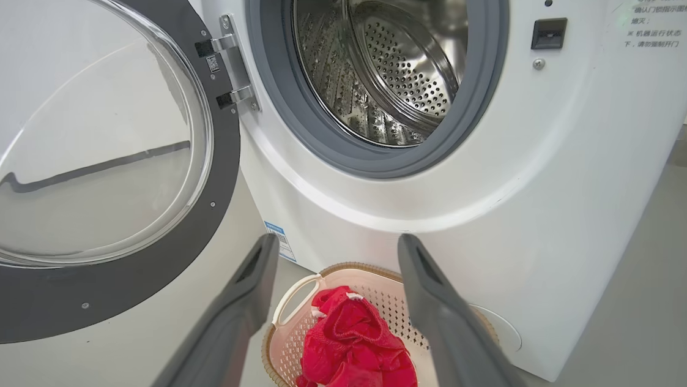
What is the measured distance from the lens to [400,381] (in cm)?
42.8

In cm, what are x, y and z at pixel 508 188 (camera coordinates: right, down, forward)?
(17.2, -0.5, 32.6)

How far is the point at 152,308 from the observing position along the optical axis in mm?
722

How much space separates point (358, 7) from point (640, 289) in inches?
32.01

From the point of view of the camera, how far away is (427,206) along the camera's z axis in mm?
413

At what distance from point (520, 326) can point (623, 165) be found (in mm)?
255

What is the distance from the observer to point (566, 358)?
0.388 metres

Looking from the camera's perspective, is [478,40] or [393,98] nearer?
[478,40]

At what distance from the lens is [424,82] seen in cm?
71.6

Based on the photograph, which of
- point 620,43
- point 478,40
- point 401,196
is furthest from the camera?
point 401,196

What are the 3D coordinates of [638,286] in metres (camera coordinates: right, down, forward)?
(0.555, 0.174, 0.557)

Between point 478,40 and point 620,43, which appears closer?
point 620,43

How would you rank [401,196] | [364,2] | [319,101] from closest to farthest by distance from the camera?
[401,196] → [319,101] → [364,2]

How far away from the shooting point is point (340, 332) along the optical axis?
424 mm

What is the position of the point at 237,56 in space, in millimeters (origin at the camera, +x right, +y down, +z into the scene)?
(-166, -211, 474)

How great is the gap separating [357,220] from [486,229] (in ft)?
0.647

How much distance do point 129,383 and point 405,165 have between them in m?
0.689

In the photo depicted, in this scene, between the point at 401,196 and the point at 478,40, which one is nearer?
the point at 478,40

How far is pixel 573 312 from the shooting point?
0.346 meters

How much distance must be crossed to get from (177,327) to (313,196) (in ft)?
1.550

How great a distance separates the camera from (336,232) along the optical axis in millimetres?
539

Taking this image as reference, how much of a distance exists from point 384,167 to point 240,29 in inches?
11.57

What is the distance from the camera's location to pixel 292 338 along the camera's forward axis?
47.5cm
